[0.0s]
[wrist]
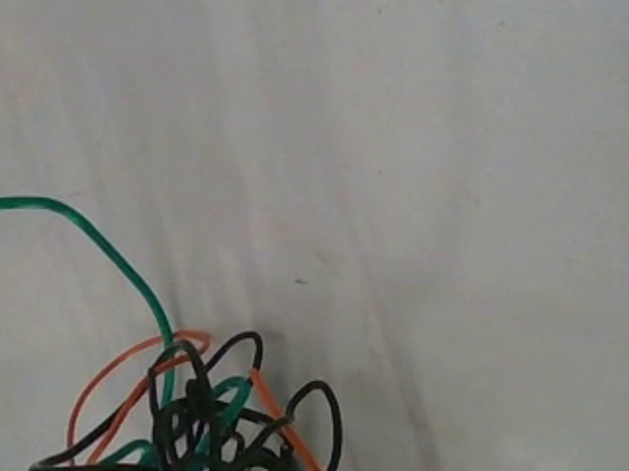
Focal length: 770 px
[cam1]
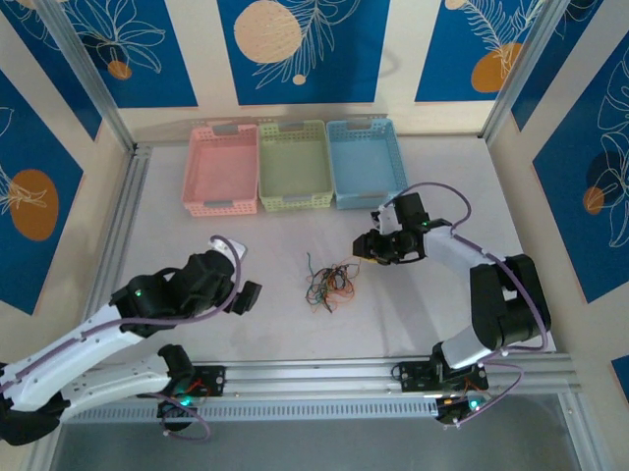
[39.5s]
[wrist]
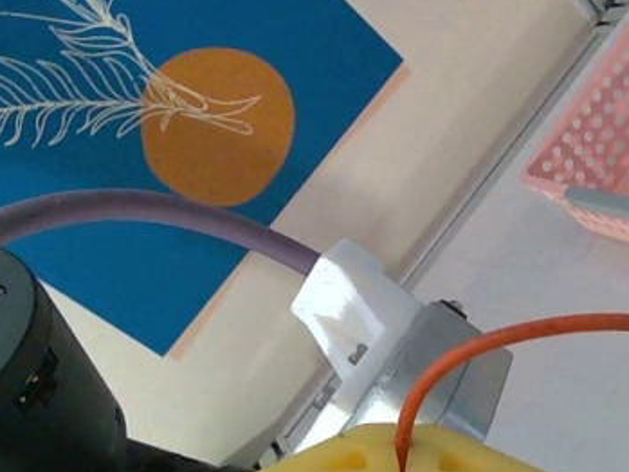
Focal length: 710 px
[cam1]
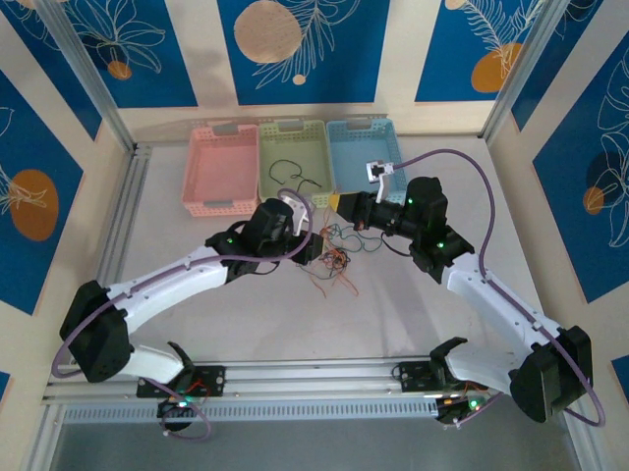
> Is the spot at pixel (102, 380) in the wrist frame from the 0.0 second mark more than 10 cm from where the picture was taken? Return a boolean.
True
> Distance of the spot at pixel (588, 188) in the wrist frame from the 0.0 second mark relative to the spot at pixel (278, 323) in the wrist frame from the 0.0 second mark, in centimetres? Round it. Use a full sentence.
Going straight from the spot at pixel (278, 323) in the wrist frame from the 0.0 second mark to the spot at pixel (588, 188) in the wrist frame from the 0.0 second mark covers 9 cm.
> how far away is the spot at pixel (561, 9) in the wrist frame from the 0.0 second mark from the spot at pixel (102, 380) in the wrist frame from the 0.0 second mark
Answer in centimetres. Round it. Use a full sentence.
The real-world distance between the spot at pixel (102, 380) in the wrist frame from the 0.0 second mark and the spot at pixel (561, 9) in the wrist frame from the 0.0 second mark is approximately 19 cm.
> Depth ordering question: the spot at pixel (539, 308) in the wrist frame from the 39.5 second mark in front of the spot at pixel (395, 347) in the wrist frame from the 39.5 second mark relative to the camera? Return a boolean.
False
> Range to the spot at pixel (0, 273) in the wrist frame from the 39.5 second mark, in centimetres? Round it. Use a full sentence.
The spot at pixel (0, 273) in the wrist frame from the 39.5 second mark sits 17 cm from the camera.
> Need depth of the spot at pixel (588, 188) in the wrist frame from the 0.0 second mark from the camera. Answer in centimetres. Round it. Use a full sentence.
The distance from the camera to the spot at pixel (588, 188) in the wrist frame from the 0.0 second mark is 13 cm.
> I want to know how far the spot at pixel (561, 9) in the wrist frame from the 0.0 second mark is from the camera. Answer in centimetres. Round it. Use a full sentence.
The distance from the camera to the spot at pixel (561, 9) in the wrist frame from the 0.0 second mark comes out to 13 cm.
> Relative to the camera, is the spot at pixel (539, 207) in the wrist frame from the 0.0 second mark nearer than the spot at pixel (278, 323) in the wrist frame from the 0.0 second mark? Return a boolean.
True
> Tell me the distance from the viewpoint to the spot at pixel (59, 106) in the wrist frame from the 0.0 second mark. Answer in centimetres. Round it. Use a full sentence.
The estimated depth of the spot at pixel (59, 106) in the wrist frame from the 0.0 second mark from the camera is 25 cm.
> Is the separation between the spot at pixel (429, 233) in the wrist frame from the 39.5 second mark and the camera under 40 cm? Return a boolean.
False
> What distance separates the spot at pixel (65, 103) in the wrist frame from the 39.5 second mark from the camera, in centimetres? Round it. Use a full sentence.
The spot at pixel (65, 103) in the wrist frame from the 39.5 second mark has a depth from the camera of 69 cm.
